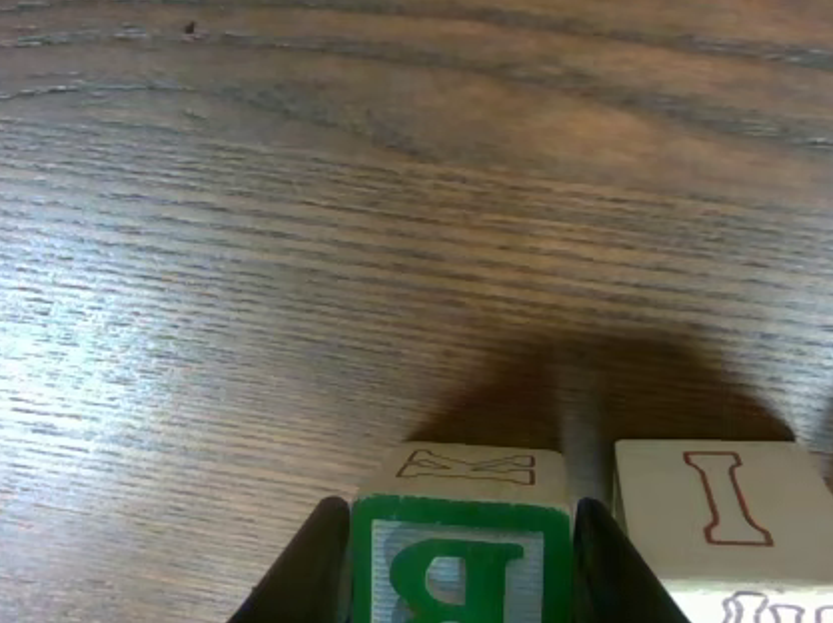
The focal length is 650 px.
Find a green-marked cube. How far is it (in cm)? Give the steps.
Location: (462, 520)
Edge pixels: (354, 551), (570, 551)
Apparent size = 570 - 354 = 216 px
Physical size ≈ 2.8 cm
Depth = focal length * physical size / apparent size = 650 * 2.8 / 216 = 8.4 cm
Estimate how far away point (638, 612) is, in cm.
6.3
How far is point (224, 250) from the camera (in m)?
0.104
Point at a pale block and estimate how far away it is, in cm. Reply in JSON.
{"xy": [734, 522], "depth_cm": 9.0}
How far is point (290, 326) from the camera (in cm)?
10.9
